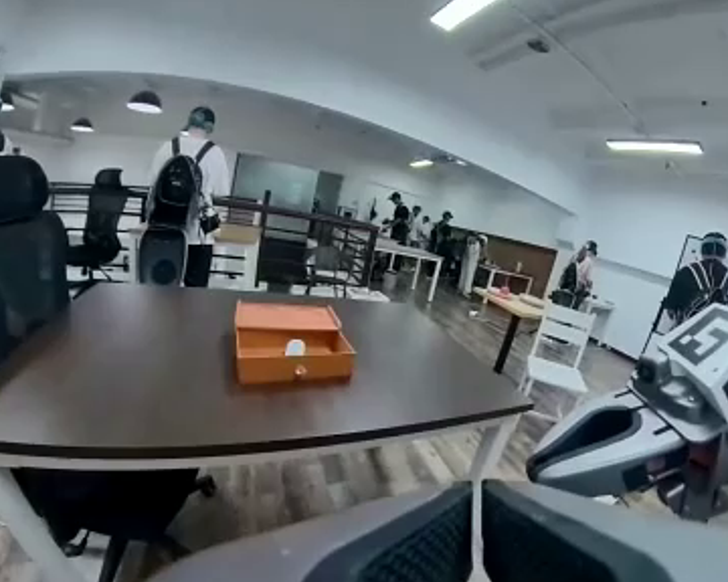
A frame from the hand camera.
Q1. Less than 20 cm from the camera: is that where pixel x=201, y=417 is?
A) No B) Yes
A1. A

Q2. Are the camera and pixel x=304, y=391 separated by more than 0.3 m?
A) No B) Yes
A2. B

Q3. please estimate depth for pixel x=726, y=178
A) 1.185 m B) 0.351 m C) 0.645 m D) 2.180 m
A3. D

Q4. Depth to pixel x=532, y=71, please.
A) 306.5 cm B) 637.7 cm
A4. A

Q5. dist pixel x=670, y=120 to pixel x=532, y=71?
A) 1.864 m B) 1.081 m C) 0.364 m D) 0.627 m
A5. A

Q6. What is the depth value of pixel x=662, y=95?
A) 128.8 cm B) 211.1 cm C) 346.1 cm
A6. B

